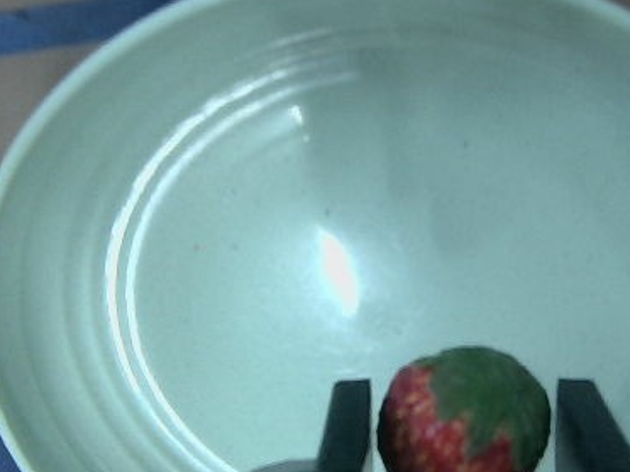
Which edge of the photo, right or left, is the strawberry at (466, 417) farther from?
left

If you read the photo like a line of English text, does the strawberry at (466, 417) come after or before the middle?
after

